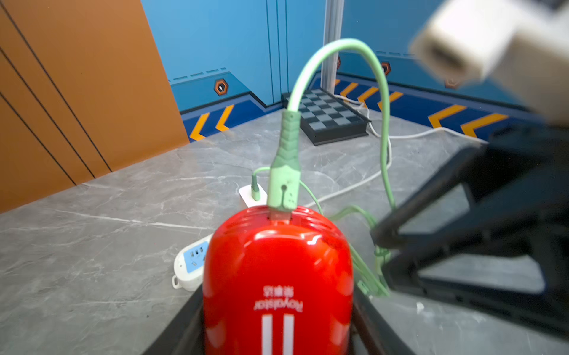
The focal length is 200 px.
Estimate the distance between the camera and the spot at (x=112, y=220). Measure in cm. 36.3 cm
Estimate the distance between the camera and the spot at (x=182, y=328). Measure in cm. 6.1 cm
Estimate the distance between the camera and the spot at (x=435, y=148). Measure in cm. 47.9 cm
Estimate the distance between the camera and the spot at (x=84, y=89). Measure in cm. 41.2 cm
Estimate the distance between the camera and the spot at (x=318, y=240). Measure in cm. 6.5 cm
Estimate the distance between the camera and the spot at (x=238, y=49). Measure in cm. 57.3 cm
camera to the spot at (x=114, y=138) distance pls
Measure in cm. 47.9 cm
